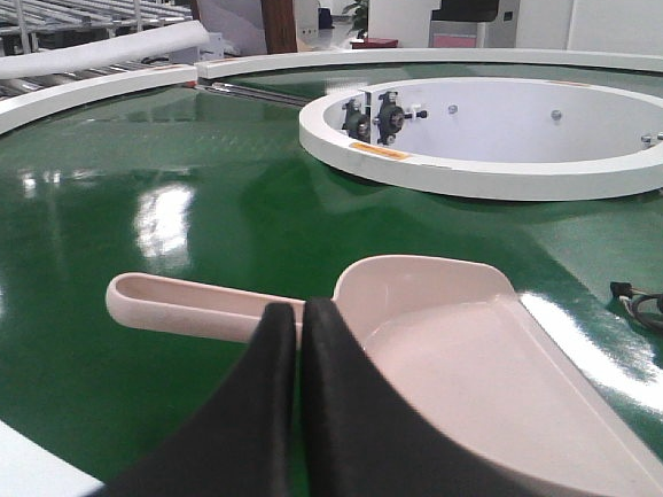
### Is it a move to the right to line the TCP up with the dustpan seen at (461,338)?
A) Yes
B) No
A) Yes

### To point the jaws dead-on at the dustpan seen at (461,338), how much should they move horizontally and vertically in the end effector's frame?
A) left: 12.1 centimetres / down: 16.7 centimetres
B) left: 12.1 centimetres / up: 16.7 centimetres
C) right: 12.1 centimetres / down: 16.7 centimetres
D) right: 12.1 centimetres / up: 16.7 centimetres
C) right: 12.1 centimetres / down: 16.7 centimetres

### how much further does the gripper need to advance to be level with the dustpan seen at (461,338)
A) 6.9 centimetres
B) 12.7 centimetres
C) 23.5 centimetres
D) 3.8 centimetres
C) 23.5 centimetres

